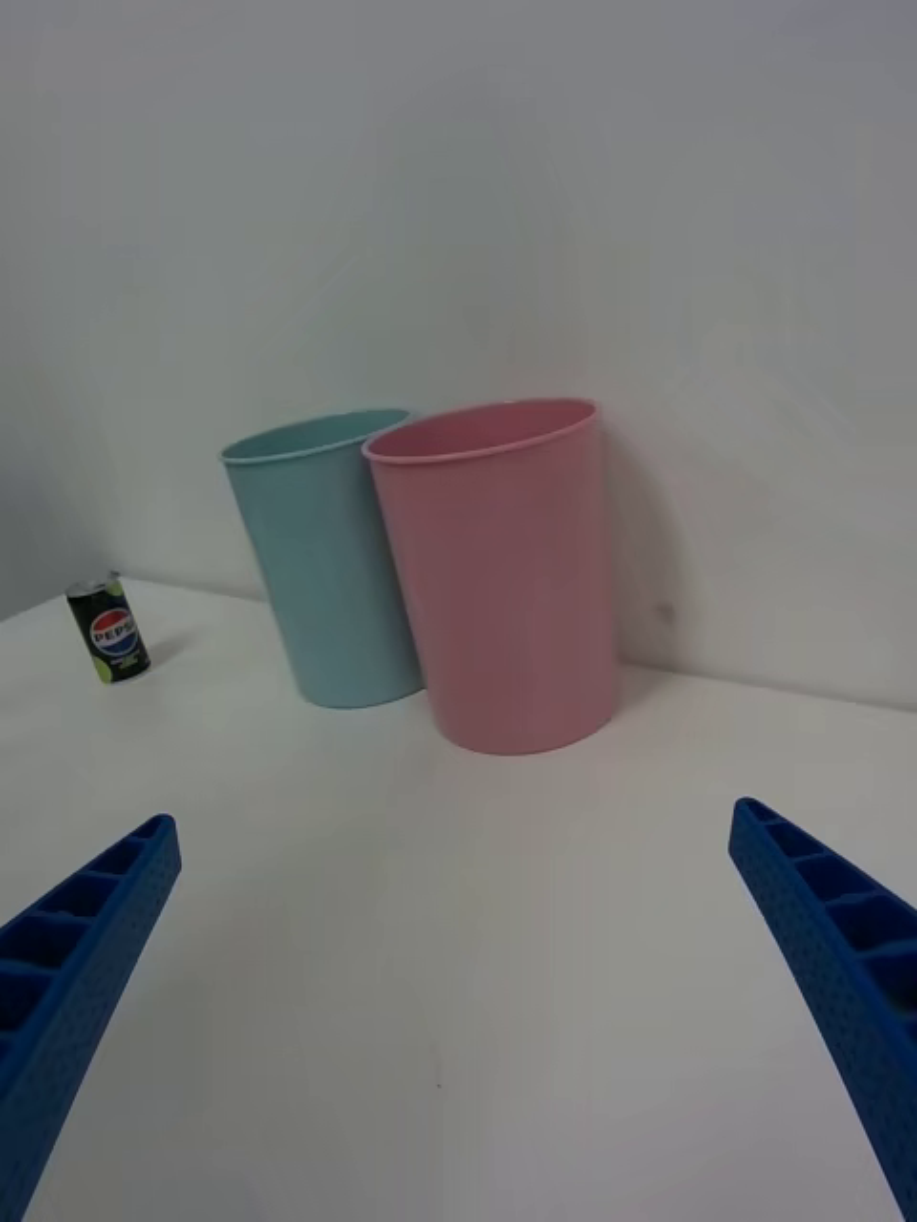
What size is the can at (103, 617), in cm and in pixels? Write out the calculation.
Actual size ≈ 10.6 cm
Opposite edges: (90, 582), (126, 678)
Size in pixels = √((126 − 90)² + (678 − 582)²) = 103 px
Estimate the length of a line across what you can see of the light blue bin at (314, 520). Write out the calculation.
Actual size ≈ 26.1 cm
Opposite edges: (314, 418), (328, 706)
Size in pixels = √((328 − 314)² + (706 − 418)²) = 288 px
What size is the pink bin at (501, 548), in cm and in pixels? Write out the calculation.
Actual size ≈ 26.6 cm
Opposite edges: (474, 408), (559, 745)
Size in pixels = √((559 − 474)² + (745 − 408)²) = 348 px
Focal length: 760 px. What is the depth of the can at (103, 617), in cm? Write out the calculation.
Depth = focal length × actual size ÷ size in pixels = 760 × 10.6 ÷ 103 = 78.2 cm
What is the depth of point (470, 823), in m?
0.479
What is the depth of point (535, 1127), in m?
0.300
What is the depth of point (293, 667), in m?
0.663
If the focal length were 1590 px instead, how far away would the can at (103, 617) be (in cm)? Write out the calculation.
Depth = focal length × actual size ÷ size in pixels = 1590 × 10.6 ÷ 103 = 163.6 cm
